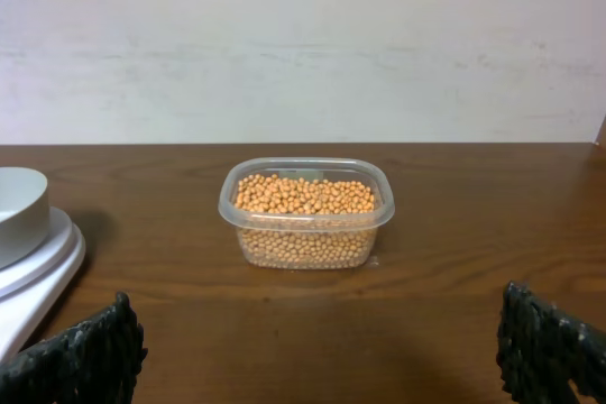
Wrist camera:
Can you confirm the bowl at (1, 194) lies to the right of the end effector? No
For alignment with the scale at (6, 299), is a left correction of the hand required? Yes
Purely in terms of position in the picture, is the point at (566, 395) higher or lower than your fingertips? Lower
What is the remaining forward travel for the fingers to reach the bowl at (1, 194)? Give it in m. 0.223 metres
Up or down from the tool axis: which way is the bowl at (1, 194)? Down
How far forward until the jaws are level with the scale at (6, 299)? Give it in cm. 14.6 centimetres
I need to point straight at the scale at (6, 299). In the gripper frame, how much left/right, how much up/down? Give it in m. 0.235 metres left; 0.112 metres down
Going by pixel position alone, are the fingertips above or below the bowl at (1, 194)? Below
